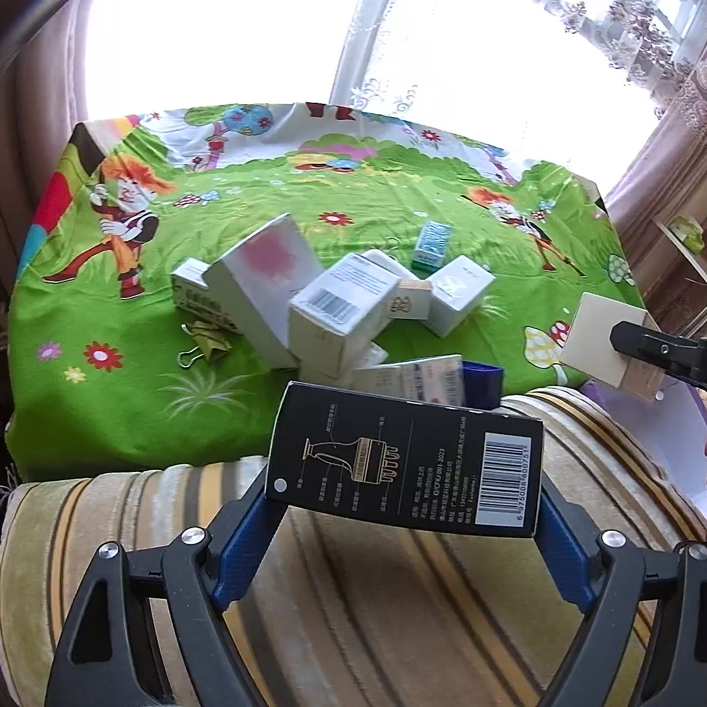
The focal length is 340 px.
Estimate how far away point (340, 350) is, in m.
0.179
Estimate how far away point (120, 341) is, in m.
0.199
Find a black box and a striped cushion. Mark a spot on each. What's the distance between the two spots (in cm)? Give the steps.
Black box: pixel (403, 463), depth ≈ 9.3 cm
Striped cushion: pixel (354, 588), depth ≈ 10.8 cm
Difference across the image ≈ 5.9 cm
Depth difference = 10.8 - 9.3 = 1.5 cm
Distance = sqrt(difference across the image^2 + depth difference^2) = sqrt(5.9^2 + 1.5^2) = 6.1 cm
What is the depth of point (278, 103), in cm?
45.5
